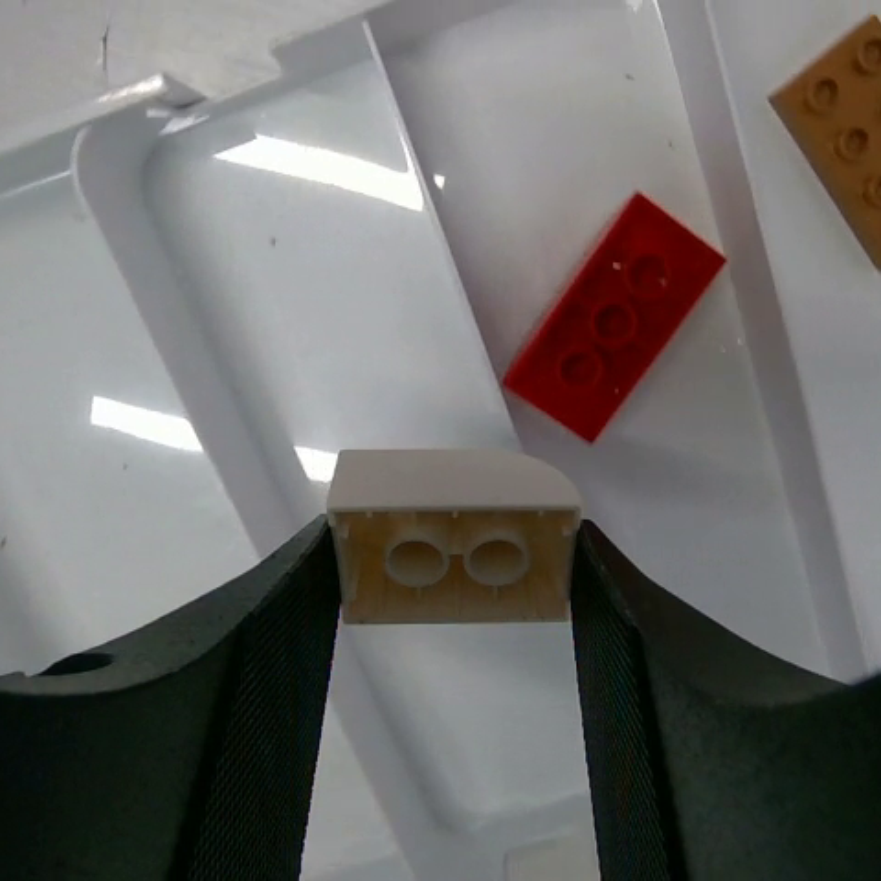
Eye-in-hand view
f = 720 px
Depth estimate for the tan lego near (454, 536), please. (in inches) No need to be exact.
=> roughly 5 inches
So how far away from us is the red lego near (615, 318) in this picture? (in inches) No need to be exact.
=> roughly 8 inches
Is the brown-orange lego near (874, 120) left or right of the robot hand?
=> right
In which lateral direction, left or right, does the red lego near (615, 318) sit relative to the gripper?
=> right
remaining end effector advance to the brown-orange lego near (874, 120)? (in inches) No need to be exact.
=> roughly 5 inches
